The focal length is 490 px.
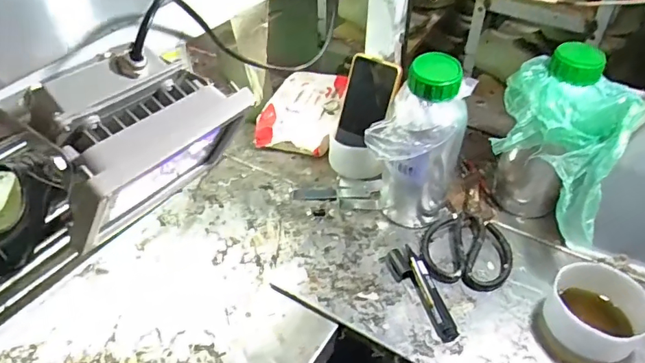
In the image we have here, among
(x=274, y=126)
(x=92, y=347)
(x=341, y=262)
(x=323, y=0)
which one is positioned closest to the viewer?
(x=92, y=347)

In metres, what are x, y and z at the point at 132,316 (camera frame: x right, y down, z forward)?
(-0.210, 0.149, 0.542)

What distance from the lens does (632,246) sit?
2.225 ft

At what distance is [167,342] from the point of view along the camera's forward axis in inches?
20.39

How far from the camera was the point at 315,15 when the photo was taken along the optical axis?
1266 mm

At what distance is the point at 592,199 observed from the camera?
1.642 ft

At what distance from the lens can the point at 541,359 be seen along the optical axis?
0.504 metres

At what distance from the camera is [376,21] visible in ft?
2.128

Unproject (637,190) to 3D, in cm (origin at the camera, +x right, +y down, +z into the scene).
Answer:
(40.0, 1.2, 62.1)

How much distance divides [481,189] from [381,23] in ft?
0.867

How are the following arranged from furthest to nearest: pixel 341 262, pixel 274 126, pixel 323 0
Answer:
pixel 323 0, pixel 274 126, pixel 341 262

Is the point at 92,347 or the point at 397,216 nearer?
the point at 92,347

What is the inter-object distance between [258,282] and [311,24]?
2.886 feet

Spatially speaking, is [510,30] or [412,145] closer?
[412,145]

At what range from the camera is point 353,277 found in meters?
0.577

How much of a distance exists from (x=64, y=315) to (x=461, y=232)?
18.81 inches

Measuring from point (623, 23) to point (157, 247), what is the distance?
3.863 ft

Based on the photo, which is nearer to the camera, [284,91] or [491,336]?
[491,336]

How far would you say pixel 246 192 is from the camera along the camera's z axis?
2.290ft

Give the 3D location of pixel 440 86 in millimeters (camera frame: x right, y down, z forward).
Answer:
(119, -96, 492)

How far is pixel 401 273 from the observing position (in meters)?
0.575

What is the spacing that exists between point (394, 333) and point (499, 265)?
0.166 meters

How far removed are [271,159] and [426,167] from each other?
265mm
